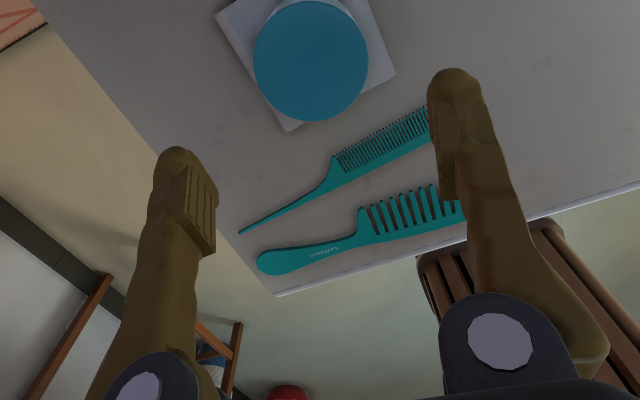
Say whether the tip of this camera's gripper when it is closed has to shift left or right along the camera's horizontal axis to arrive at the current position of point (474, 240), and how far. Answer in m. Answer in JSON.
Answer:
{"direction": "right", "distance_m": 0.036}

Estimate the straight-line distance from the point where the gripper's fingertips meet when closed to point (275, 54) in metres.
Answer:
0.067

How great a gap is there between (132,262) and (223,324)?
52.7 cm

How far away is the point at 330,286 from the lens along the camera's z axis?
4.930ft

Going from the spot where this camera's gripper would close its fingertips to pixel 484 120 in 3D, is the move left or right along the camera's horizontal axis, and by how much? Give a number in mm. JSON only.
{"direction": "right", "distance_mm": 50}

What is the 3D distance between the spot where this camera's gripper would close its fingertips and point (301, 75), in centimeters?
6.3

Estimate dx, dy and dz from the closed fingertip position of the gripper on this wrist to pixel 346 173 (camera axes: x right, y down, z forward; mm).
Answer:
(24, 2, 136)

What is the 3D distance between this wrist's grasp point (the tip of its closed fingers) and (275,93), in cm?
6.5

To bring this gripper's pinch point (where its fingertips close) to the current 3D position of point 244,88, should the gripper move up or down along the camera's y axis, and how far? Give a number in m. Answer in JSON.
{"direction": "up", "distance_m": 0.053}

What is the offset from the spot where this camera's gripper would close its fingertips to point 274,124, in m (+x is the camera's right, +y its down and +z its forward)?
(-0.030, -0.032, 0.114)

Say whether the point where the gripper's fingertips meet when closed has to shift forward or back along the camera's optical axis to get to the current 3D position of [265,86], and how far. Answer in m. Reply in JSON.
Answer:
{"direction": "forward", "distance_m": 0.048}

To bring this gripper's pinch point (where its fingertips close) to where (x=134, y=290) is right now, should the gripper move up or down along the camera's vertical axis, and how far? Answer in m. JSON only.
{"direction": "down", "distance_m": 0.046}

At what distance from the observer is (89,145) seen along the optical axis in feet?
3.550

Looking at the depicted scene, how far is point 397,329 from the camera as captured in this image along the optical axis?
1.704m

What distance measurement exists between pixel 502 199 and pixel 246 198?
23.4cm

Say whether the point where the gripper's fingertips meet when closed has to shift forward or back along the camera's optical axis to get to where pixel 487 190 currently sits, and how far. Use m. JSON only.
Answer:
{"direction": "back", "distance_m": 0.054}

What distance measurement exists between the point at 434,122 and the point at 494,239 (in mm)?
48

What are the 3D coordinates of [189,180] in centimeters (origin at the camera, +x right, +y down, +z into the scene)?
(-4.6, -0.7, 12.1)

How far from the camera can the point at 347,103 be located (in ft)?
0.619

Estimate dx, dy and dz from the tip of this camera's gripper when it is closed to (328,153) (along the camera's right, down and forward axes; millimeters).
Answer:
(10, -13, 129)
